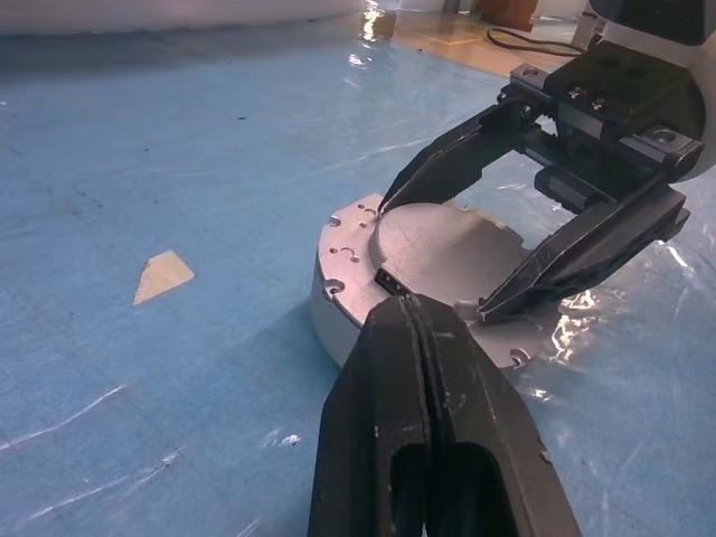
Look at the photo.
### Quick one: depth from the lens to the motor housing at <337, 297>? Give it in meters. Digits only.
0.144

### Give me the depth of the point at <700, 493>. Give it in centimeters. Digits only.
14.5

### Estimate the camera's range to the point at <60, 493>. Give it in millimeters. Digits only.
121

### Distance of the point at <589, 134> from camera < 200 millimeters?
Yes

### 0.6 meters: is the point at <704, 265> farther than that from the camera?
No

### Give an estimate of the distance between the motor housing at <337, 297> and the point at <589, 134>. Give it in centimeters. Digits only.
10.6

